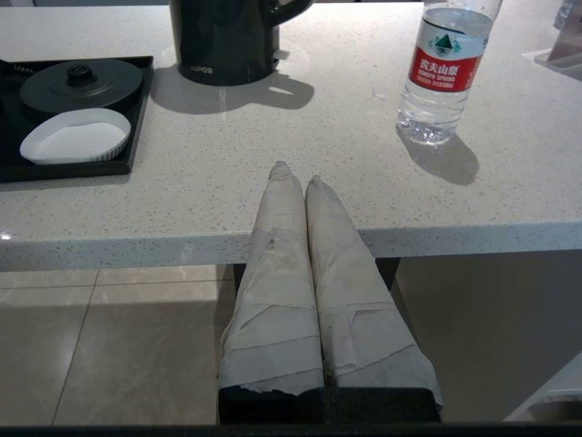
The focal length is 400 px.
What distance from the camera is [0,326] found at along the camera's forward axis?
1205mm

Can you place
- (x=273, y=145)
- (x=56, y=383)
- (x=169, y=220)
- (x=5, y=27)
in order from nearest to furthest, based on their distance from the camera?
(x=169, y=220)
(x=273, y=145)
(x=5, y=27)
(x=56, y=383)

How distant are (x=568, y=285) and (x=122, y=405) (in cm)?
106.7

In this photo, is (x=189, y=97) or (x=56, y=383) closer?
(x=189, y=97)

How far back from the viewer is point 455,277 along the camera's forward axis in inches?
34.23

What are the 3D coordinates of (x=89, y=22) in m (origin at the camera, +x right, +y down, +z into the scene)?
(-0.342, -0.334, 0.666)

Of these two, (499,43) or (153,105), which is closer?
(153,105)

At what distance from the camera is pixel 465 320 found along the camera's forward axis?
83.1 centimetres

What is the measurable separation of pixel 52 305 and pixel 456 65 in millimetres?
1354

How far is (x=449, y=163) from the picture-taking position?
417 millimetres

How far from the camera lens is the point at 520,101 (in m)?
0.51

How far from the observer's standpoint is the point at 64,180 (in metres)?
0.37

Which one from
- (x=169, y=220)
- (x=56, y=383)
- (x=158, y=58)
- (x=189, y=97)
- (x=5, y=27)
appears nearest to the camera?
(x=169, y=220)

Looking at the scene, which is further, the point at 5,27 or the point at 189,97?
the point at 5,27

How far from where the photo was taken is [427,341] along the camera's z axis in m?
1.02

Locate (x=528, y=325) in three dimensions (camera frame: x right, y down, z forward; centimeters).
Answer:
(37.7, 17.0, 64.9)

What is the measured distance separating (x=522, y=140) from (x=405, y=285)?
28.78 inches

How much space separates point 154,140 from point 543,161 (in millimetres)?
408

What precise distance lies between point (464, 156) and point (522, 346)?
1.356 ft

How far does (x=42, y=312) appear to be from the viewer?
124.8 centimetres

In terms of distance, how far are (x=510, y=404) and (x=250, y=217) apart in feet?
2.11

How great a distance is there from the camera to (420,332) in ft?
3.48

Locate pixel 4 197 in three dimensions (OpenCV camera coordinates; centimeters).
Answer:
(-26.0, -1.9, 35.2)
